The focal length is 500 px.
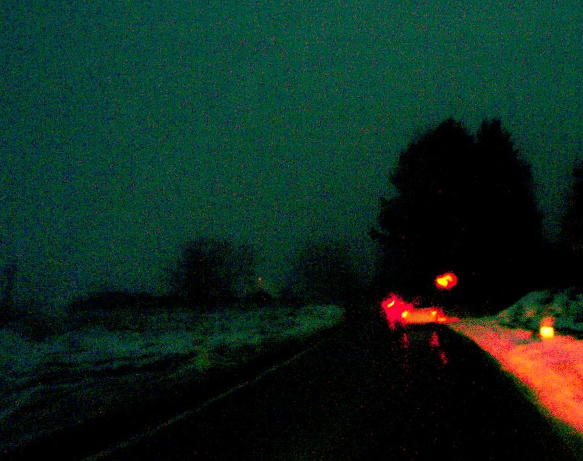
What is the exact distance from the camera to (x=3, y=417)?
7.78 m

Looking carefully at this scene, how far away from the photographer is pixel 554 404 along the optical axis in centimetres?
565

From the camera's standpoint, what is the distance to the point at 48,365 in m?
13.0

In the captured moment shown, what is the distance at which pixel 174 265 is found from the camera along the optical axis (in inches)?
408

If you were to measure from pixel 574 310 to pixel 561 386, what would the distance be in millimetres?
13954

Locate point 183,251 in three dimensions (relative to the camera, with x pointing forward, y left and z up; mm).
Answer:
(10439, 1831, -439)

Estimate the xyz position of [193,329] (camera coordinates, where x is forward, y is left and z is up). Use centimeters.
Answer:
(1040, 171, -190)

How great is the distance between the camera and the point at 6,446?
19.1 feet

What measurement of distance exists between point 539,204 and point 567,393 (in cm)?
312

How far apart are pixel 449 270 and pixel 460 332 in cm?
1252

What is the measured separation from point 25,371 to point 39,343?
270 inches

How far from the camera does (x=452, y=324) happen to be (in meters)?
21.4

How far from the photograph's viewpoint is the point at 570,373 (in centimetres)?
633

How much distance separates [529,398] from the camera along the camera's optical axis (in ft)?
20.7

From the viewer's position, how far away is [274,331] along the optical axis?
20846 mm

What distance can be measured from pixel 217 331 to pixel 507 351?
5.96 meters

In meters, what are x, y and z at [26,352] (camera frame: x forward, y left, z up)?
(16.68, 7.06, -3.53)
